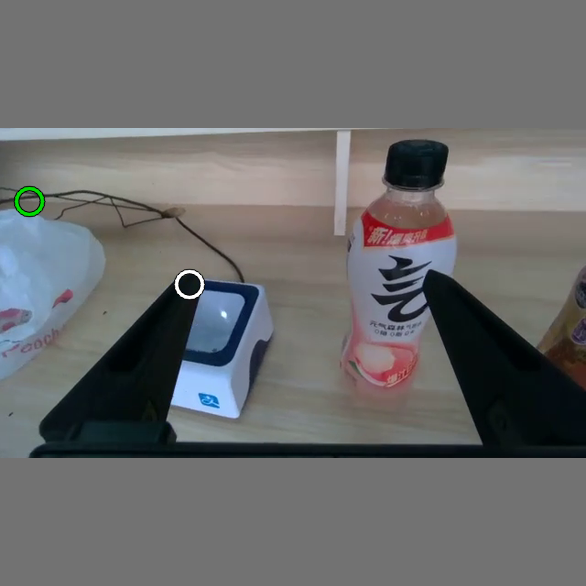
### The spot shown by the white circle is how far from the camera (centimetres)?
10.9 cm

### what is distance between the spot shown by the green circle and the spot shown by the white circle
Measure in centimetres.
80.2 cm

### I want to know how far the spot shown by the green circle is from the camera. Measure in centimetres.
65.9 cm

